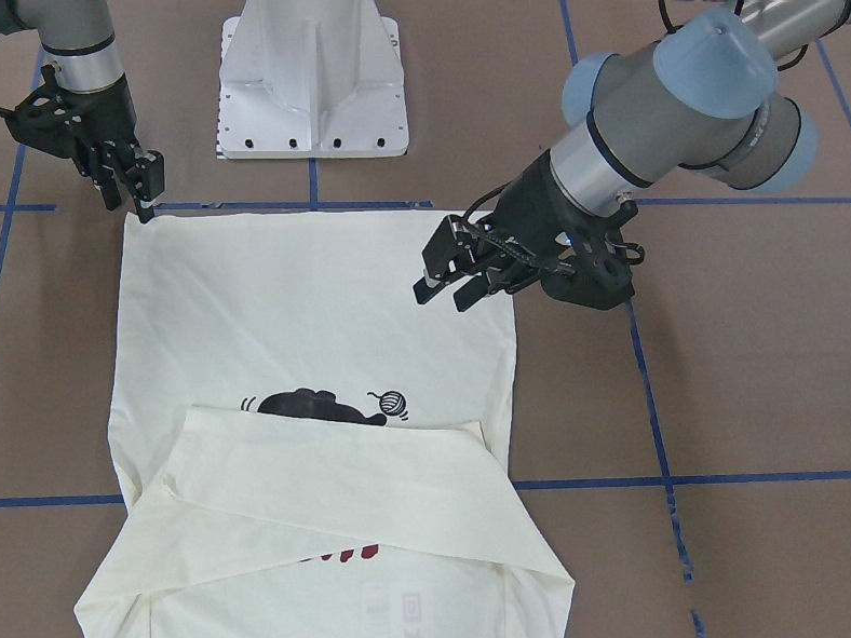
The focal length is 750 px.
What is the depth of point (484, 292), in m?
0.721
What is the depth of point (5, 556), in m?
0.787
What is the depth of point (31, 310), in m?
0.916
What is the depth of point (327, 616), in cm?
77.8
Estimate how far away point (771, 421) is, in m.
0.896
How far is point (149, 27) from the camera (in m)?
1.124
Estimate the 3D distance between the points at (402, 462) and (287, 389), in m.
0.161
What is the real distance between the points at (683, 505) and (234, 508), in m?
0.504
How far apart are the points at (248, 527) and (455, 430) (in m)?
0.256
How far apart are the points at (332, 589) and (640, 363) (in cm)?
46.9
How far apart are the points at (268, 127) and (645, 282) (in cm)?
54.8
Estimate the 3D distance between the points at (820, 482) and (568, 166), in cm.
55.1
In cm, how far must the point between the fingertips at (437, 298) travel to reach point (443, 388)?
17.8
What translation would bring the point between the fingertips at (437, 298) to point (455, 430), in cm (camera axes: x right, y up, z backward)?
3.1, -13.6, -12.3
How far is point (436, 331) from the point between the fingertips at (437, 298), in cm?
19.0
